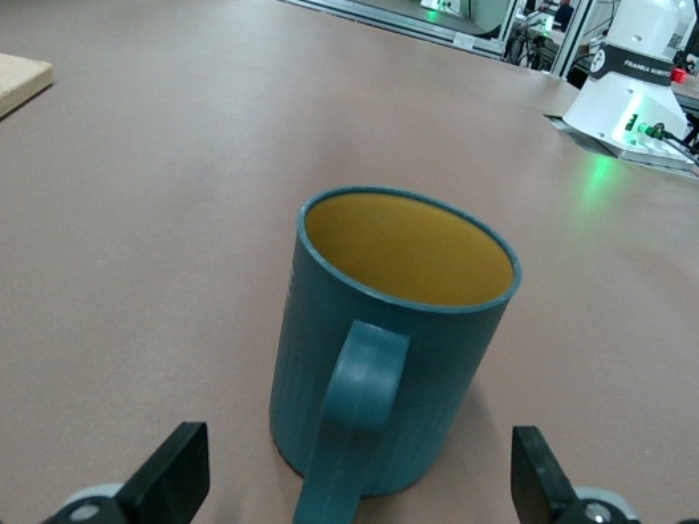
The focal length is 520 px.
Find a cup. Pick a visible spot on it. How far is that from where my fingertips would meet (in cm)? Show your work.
Where the fingertips would meet: at (361, 434), depth ≈ 16.4 cm
Cup: at (403, 284), depth ≈ 21.9 cm
Forward = object depth - fingertip depth = 21.9 - 16.4 = 5.5 cm
Right of the fingertips ≈ 1.5 cm
Down from the fingertips ≈ -4.3 cm
Distance = √(forward² + right² + down²) = √(5.5² + 1.5² + (-4.3)²) = 7.1 cm
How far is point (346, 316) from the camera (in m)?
0.15
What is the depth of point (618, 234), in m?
0.52
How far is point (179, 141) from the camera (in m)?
0.43
